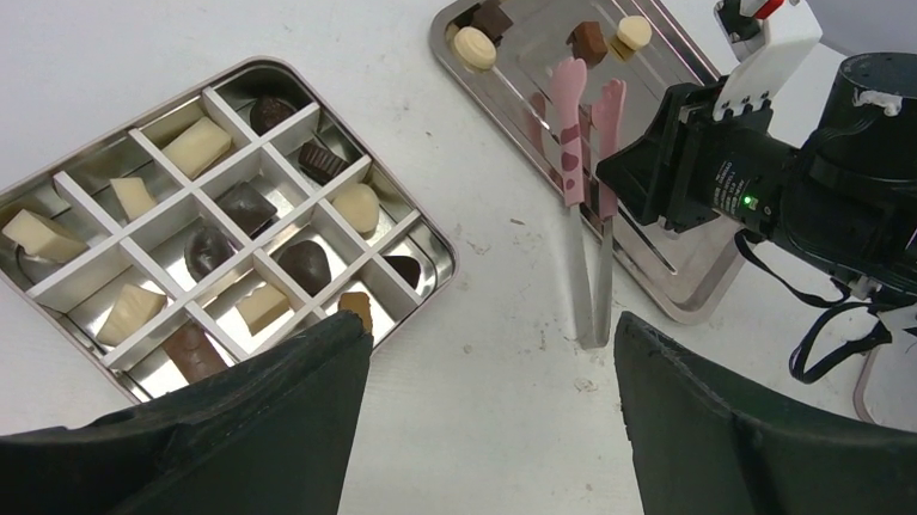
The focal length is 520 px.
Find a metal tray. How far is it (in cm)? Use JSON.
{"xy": [135, 249], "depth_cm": 26.3}
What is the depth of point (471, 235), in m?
0.397
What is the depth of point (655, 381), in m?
0.108
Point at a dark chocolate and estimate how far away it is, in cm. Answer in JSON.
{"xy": [209, 247], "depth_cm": 29.4}
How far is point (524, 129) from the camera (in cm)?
43.8
